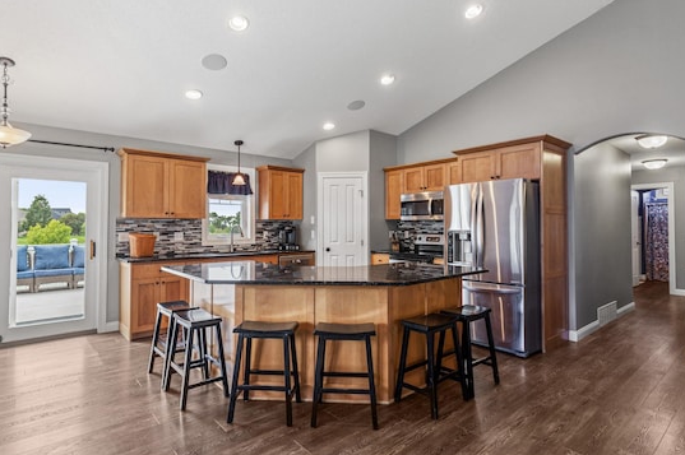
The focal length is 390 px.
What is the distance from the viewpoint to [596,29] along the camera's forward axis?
4362 millimetres

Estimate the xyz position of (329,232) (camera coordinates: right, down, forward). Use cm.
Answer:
(-20, 8, 618)

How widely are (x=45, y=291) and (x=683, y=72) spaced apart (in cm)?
729

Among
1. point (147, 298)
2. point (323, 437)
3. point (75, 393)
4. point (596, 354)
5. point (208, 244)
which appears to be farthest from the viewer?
point (208, 244)

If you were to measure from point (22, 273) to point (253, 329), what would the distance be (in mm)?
3624

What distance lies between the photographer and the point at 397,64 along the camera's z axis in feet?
14.8

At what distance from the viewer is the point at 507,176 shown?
4.46 m

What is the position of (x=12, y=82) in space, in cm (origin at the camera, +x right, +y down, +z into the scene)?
(-318, -140, 377)

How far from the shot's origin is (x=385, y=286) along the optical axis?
2868mm

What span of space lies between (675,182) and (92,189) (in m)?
9.89

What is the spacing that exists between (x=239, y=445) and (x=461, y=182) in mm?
3770

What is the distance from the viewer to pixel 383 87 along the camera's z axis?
4943 mm

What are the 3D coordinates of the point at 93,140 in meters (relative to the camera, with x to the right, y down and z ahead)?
(-3.12, -1.09, 4.91)

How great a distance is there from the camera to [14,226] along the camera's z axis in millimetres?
4467

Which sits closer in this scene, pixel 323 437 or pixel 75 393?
pixel 323 437

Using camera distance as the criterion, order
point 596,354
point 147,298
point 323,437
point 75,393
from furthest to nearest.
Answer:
point 147,298, point 596,354, point 75,393, point 323,437

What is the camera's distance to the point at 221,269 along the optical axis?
351 centimetres

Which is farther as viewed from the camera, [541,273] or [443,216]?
[443,216]

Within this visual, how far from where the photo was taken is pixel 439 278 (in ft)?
9.91

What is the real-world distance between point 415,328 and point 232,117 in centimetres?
375

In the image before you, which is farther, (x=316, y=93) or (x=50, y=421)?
(x=316, y=93)

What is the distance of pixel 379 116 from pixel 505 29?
200 centimetres

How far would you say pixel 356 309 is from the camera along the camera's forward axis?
2.97m
